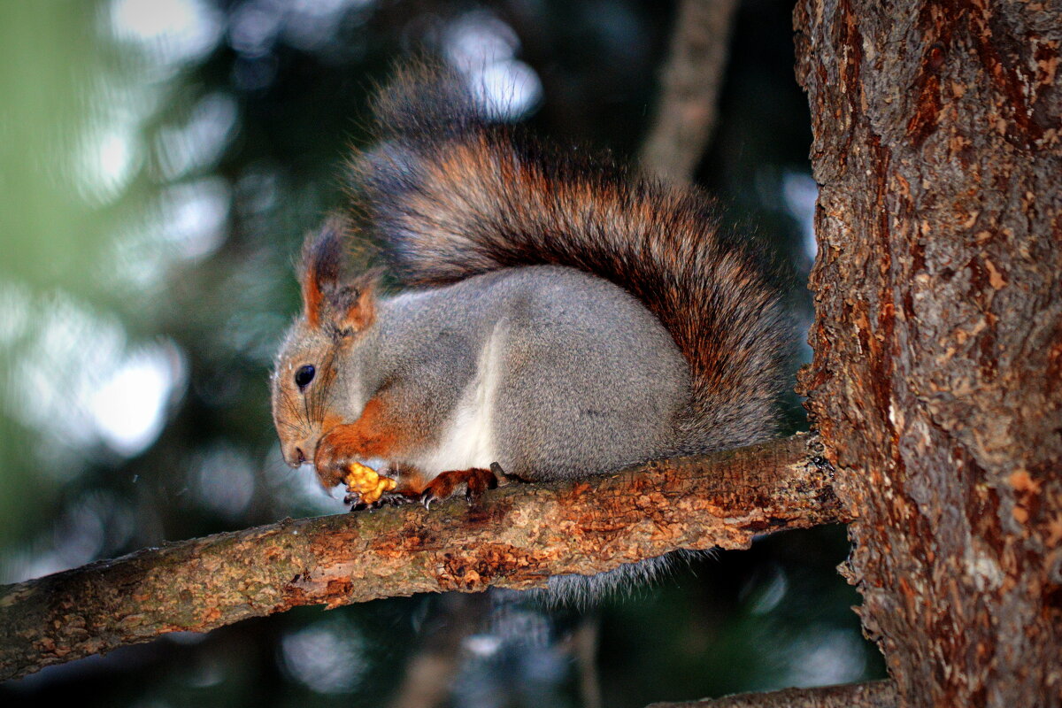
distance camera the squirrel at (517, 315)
43.7 cm
